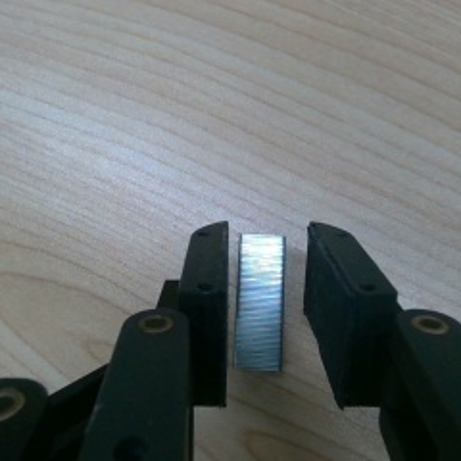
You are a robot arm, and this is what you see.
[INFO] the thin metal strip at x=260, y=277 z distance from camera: 9.8 centimeters.
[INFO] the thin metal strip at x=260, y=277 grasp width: 1.1 centimeters.
